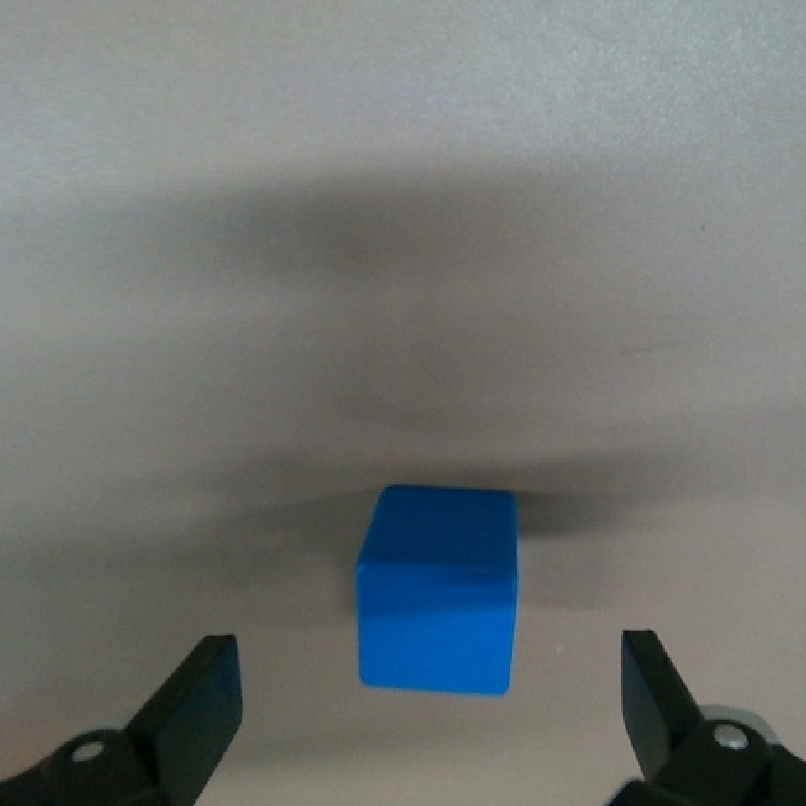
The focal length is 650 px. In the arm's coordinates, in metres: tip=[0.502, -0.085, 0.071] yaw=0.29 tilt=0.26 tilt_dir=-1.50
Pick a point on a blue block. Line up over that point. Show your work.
Blue block: at (439, 561)
Where the gripper would land: (448, 534)
Gap right in the picture ≈ -0.002 m
Gap up in the picture ≈ -0.005 m
Picture right, in the arm's axes = (cos(yaw), sin(yaw)) = (cos(0.29), sin(0.29)) = (0.958, 0.286)
Picture up, in the arm's axes = (-sin(yaw), cos(yaw)) = (-0.286, 0.958)
Move = gap right × picture right + gap up × picture up = -0.002 × (0.958, 0.286) + (-0.005) × (-0.286, 0.958) = (0.000, -0.005) m
Goal = tip + move = (0.502, -0.085) + (0.000, -0.005) = (0.502, -0.090) m
Distance to move = √(0.000² + (-0.005)²) = 0.005 m
Already lined up (within 0.02 m)? 0.005 < 0.02, so yes
